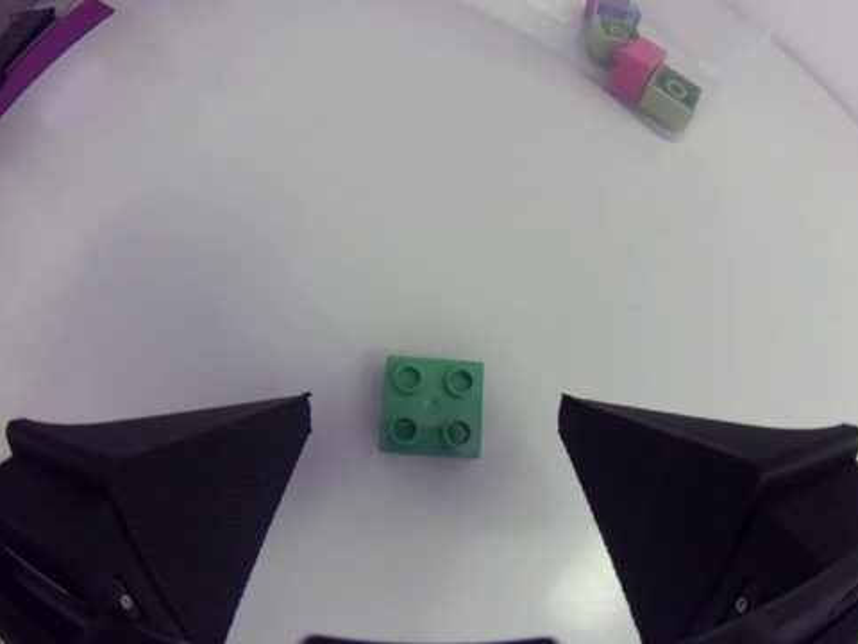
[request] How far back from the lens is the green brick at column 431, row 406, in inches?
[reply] 4.9 inches
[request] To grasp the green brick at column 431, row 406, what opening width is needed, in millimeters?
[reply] 31 millimeters
